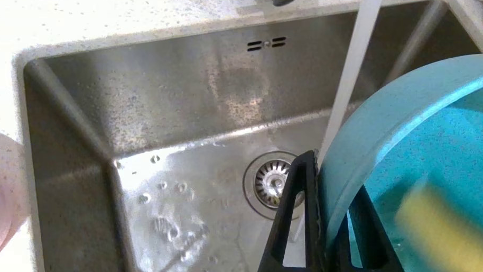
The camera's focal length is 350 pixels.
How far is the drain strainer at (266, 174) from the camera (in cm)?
55.3
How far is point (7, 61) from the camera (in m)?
0.33
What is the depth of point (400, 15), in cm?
46.5
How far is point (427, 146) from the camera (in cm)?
16.2
